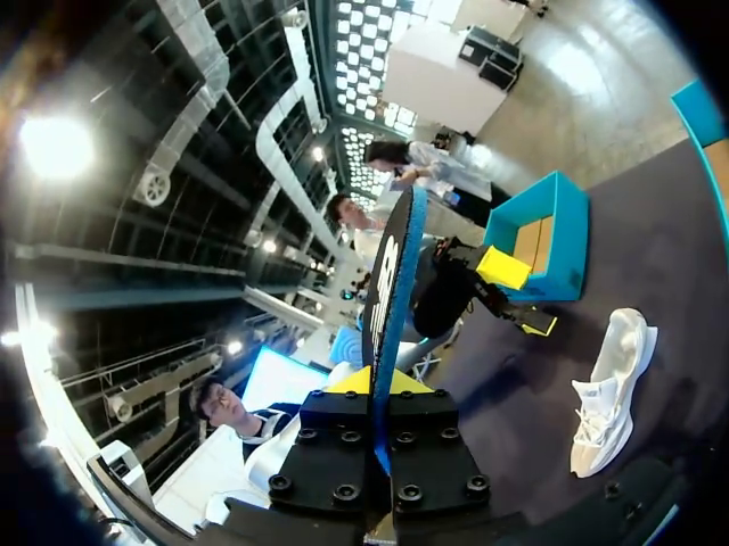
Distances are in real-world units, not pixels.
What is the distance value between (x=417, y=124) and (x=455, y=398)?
7.12 metres

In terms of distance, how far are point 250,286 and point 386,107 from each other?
21.850ft

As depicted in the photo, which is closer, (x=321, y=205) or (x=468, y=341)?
(x=468, y=341)

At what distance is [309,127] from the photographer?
5.68 meters

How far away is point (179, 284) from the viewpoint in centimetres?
400.6

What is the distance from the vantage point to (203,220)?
417.6 centimetres

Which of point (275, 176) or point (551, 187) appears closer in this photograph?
point (551, 187)

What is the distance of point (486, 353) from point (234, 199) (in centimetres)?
614.5

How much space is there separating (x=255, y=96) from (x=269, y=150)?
1.53m

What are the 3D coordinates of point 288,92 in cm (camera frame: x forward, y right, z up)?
(402.0, -213.8, 436.4)

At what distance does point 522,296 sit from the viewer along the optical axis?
0.61 m

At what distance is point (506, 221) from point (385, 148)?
3.040 feet

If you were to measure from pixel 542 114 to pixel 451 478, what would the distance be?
3631mm

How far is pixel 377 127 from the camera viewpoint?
638.6 centimetres

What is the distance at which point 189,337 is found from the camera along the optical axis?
14.706 feet

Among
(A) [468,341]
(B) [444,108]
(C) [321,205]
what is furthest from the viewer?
(C) [321,205]

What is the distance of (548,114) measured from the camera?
6.174ft

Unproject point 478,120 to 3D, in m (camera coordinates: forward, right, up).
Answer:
(4.593, 2.424, 3.943)

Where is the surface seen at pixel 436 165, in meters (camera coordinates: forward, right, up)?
(1.250, 0.325, 0.661)

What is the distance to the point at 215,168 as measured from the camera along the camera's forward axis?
389.9cm

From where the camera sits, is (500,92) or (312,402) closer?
(312,402)

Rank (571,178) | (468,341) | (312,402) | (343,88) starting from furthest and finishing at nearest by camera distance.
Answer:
(343,88) > (571,178) > (468,341) > (312,402)

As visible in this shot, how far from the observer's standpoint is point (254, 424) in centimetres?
74.6
